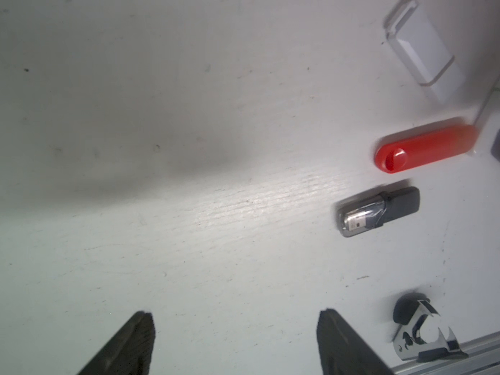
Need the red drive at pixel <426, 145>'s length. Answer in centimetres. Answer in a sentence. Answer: It's 6.9 centimetres long.
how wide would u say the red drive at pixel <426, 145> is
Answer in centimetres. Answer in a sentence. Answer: I'd put it at 1.8 centimetres.
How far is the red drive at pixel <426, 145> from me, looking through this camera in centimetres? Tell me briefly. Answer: Roughly 14.4 centimetres.
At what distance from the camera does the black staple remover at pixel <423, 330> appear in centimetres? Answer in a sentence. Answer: The black staple remover at pixel <423, 330> sits about 18.9 centimetres away.
